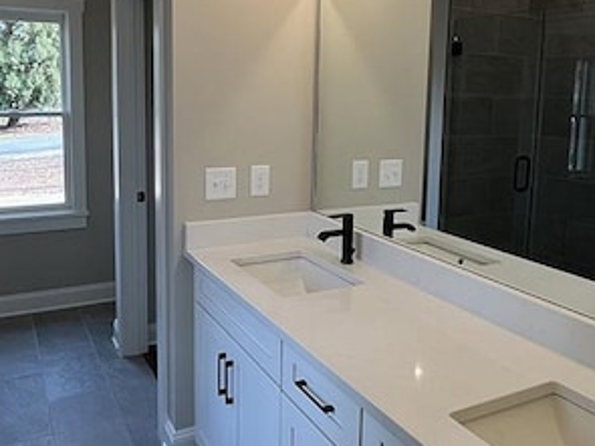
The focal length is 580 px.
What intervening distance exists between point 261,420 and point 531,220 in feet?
3.38

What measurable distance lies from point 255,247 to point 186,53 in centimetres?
84

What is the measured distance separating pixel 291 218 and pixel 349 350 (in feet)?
3.60

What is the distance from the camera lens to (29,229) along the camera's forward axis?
12.8ft

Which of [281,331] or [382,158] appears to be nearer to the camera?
[281,331]

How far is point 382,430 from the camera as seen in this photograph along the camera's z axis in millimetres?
1308

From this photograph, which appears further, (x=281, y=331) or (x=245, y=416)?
(x=245, y=416)

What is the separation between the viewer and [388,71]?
220 cm

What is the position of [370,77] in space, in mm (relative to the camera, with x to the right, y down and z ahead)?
(287, -590, 2275)

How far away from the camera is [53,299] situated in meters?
4.09

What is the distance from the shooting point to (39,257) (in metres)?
3.99

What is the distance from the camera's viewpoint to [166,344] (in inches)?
101

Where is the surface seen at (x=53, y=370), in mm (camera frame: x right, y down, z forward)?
(-1364, 797, 3294)

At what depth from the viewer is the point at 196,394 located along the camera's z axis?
8.32 feet

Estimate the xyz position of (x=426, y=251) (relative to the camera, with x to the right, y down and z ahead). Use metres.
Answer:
(0.44, 0.08, 2.06)

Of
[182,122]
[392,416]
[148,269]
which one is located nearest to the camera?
[392,416]

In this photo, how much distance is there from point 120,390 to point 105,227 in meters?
1.41

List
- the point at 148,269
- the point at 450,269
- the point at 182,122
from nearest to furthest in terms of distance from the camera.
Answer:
1. the point at 450,269
2. the point at 182,122
3. the point at 148,269

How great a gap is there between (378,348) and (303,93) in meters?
1.28

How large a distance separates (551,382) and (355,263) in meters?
0.99

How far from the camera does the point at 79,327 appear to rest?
151 inches

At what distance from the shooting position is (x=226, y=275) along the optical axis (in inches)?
82.7

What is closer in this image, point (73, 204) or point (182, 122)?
point (182, 122)
